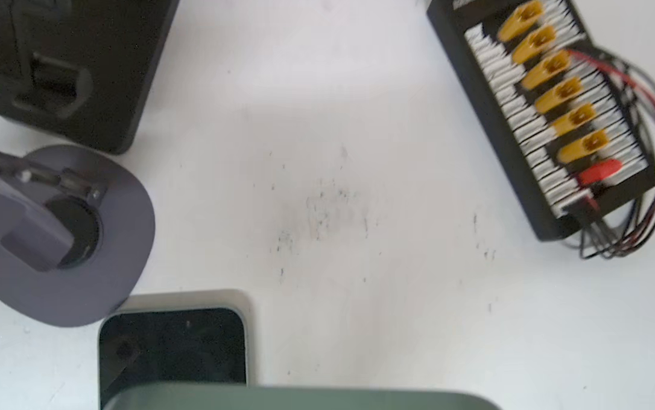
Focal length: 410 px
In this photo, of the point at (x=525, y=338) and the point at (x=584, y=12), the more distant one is the point at (x=584, y=12).
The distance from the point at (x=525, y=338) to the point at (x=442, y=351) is 4.8 centimeters.
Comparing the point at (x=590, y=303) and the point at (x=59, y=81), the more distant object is the point at (x=590, y=303).
